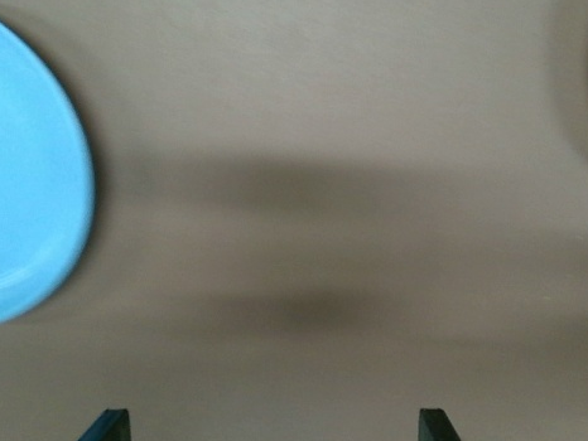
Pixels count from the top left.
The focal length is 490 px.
Report the depth value at the spot at pixel (226, 300). Report lengths in millimeters.
=> 327 mm
What's the camera depth reading for the spot at pixel (234, 111) (millimeters)?
=> 296 mm
What's the camera's distance to the spot at pixel (86, 135) (millimeters)?
=> 298 mm
Is the spot at pixel (357, 106) more than 500 mm from where the picture was taken?
=> no
